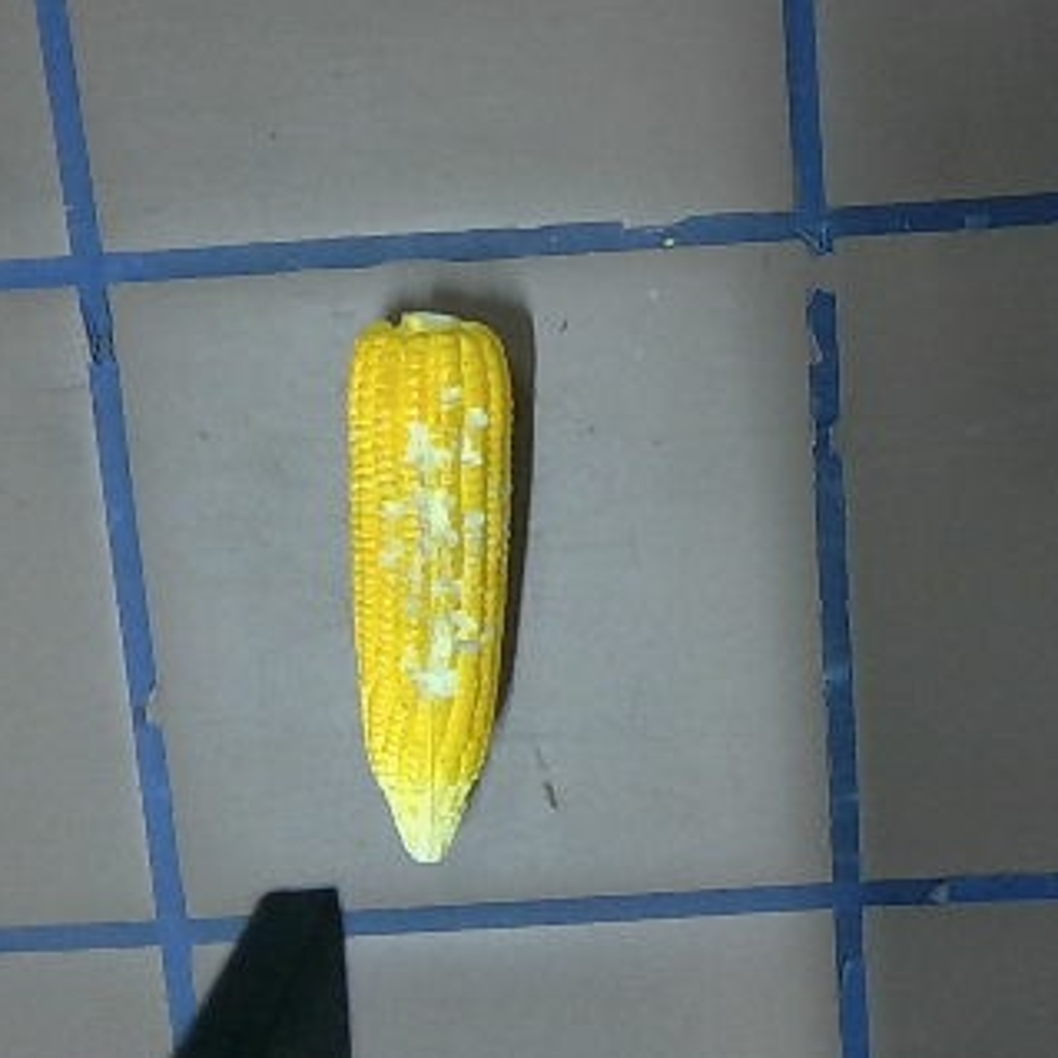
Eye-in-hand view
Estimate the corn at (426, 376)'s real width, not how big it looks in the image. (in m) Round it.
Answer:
Roughly 0.05 m.
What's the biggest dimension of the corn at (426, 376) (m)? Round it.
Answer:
Roughly 0.18 m.
